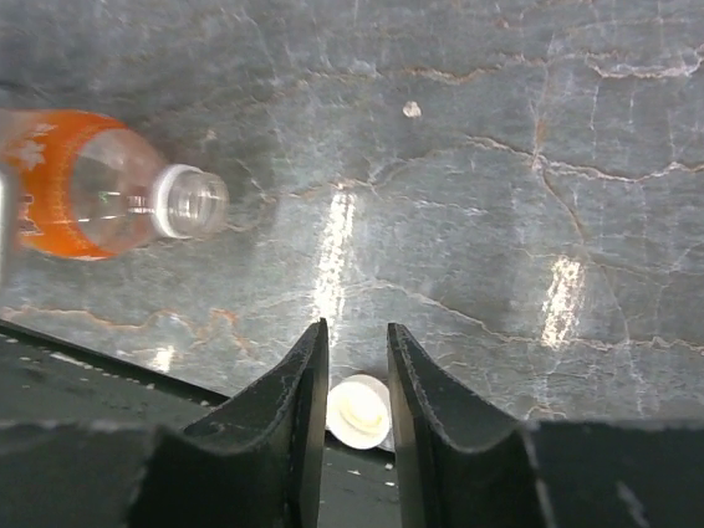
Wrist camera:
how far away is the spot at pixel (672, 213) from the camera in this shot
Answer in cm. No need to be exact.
18 centimeters

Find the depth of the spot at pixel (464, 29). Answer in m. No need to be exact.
0.20 meters

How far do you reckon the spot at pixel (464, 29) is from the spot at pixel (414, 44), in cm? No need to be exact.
2 centimeters

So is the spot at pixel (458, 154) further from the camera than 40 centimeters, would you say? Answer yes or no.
no

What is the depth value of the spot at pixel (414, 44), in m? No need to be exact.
0.21 meters

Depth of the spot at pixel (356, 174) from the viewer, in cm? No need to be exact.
22 centimeters

